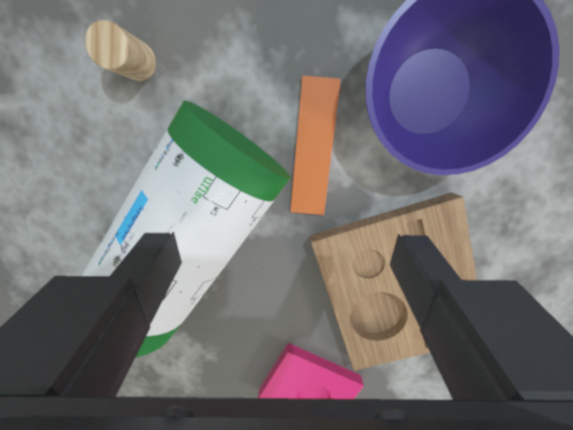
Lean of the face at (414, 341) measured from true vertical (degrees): 90°
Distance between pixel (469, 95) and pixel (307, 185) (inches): 4.3 inches
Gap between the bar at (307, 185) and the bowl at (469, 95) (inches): 0.8 inches
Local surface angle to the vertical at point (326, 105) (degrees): 90°
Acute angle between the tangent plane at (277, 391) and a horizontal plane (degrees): 0°
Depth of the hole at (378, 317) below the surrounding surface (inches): 0.3 inches
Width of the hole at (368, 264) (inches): 0.8 inches
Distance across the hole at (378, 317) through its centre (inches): 1.6 inches
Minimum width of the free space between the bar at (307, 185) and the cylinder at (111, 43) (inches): 3.5 inches
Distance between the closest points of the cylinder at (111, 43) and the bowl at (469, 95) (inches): 4.8 inches
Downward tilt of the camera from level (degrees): 74°
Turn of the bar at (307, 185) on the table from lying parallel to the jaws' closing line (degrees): 86°
